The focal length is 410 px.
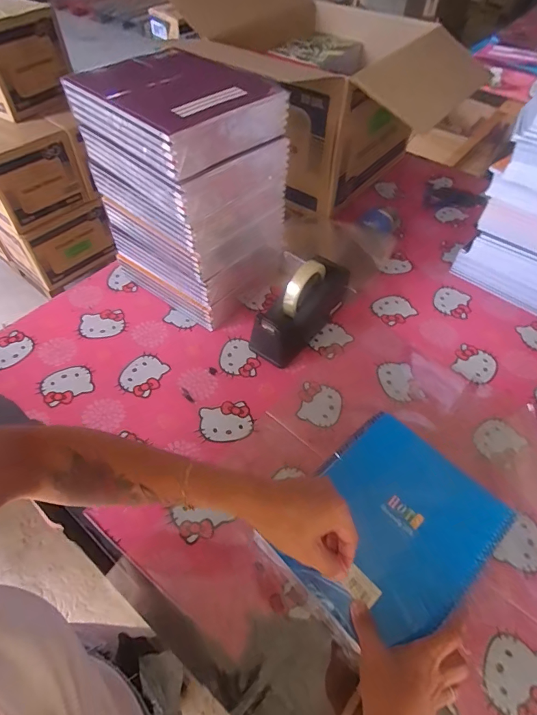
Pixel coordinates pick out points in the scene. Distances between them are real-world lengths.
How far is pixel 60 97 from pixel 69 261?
693 mm

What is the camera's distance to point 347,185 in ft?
3.196

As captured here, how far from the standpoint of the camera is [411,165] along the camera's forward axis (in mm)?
1192

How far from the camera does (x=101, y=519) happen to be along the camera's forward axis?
54.5 cm

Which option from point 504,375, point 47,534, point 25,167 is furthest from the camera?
point 25,167

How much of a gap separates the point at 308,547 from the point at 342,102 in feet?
2.551

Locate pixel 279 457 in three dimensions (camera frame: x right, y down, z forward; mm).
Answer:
(16, 152, 613)

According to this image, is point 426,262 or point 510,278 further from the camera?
point 426,262

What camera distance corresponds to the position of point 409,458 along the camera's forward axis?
1.775 ft

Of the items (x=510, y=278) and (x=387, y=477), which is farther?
(x=510, y=278)

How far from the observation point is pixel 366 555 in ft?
1.558

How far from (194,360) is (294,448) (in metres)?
0.237

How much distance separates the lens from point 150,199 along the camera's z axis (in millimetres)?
617

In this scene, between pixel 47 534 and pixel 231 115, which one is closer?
pixel 231 115

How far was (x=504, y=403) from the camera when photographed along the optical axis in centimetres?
67.5

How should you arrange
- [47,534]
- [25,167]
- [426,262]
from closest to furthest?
[426,262], [47,534], [25,167]

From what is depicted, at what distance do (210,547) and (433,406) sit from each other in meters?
0.415

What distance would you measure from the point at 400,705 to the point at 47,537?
1.368 metres

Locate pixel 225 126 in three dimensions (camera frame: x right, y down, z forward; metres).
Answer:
(-0.056, -0.302, 0.540)

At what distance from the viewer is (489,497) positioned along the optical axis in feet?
1.680

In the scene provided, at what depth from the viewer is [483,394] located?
0.687 meters

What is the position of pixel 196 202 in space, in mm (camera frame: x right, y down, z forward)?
(-98, -211, 560)

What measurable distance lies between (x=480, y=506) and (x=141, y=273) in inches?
27.74
